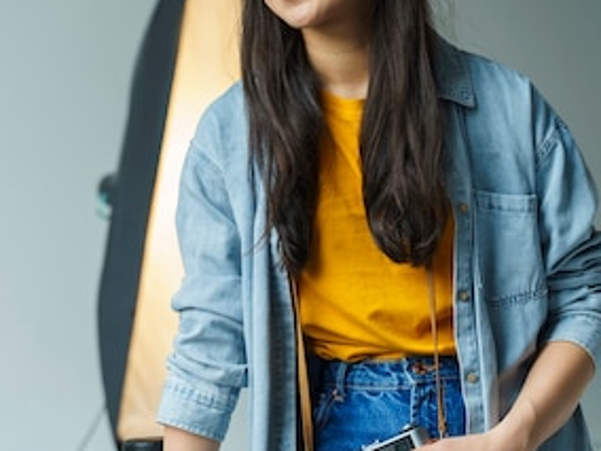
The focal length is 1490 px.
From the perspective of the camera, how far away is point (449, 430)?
1383 millimetres

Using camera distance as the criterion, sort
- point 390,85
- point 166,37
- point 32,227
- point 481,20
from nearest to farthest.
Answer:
point 390,85 < point 166,37 < point 32,227 < point 481,20

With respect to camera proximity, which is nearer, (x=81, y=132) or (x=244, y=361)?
(x=244, y=361)

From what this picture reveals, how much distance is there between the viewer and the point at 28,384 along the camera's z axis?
5.27m

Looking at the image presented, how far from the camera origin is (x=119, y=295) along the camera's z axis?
3.37 m

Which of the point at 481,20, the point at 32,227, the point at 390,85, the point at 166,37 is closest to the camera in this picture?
the point at 390,85

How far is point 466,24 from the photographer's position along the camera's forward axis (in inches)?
242

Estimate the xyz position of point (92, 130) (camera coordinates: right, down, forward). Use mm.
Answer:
(-754, -345, 5354)

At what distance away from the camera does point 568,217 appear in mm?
1417

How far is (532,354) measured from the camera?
1423 millimetres

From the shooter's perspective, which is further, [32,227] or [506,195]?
[32,227]

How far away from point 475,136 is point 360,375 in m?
0.25

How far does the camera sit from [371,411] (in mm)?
1386

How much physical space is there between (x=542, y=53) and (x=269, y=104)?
515cm

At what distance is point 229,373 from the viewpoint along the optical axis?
1446 millimetres

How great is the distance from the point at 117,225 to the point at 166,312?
0.77 ft

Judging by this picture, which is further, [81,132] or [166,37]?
[81,132]

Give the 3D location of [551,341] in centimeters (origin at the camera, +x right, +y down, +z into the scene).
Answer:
(24, 11, 142)

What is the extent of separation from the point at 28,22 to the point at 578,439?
4.11 m

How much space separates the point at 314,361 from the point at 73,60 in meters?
4.06

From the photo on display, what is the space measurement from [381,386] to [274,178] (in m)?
0.22

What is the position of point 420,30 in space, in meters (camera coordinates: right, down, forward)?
(0.11, -0.18, 1.40)

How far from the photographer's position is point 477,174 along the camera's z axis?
142cm
